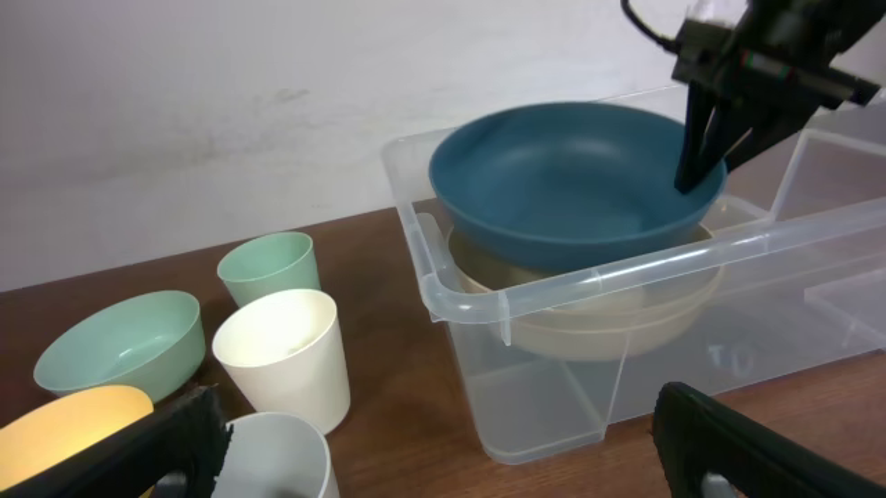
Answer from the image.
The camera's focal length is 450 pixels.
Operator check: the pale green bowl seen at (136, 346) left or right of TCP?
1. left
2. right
1. left
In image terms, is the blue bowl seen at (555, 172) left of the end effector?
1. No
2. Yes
1. No
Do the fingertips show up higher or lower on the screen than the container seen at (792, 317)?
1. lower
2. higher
1. lower
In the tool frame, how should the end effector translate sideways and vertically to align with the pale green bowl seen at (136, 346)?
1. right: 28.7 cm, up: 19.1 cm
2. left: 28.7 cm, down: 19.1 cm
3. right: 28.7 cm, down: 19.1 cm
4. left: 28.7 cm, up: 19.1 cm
2. left: 28.7 cm, down: 19.1 cm
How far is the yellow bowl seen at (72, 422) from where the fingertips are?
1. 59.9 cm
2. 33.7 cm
2. 33.7 cm
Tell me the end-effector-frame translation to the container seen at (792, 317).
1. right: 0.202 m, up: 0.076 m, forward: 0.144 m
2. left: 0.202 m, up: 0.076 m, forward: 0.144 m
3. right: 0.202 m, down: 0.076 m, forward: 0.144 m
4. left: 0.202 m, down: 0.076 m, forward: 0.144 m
3. right: 0.202 m, down: 0.076 m, forward: 0.144 m
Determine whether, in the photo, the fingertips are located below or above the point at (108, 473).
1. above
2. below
1. above
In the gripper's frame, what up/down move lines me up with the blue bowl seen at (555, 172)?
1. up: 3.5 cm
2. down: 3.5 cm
2. down: 3.5 cm
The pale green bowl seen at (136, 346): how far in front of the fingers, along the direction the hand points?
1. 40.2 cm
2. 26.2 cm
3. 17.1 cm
2. 26.2 cm
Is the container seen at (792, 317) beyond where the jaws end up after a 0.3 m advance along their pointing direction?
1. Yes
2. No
2. No
